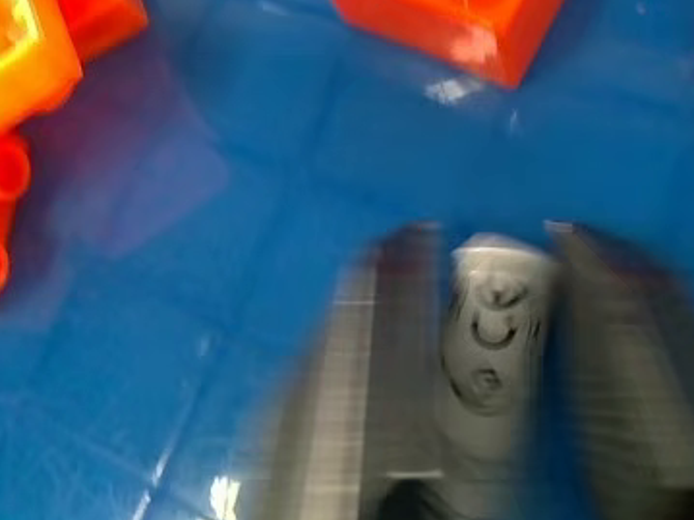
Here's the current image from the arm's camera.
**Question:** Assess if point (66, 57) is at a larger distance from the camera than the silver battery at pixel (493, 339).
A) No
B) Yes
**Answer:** B

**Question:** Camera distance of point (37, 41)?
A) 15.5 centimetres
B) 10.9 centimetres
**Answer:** B

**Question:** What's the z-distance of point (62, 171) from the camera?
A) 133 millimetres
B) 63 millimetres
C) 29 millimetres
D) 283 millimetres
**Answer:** A

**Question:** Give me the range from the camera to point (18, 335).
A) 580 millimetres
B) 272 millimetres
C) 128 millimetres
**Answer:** C

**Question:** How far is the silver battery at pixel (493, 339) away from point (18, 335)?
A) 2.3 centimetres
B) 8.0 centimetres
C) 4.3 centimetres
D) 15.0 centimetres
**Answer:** B

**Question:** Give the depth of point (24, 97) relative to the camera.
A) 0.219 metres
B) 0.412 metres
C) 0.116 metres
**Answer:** C

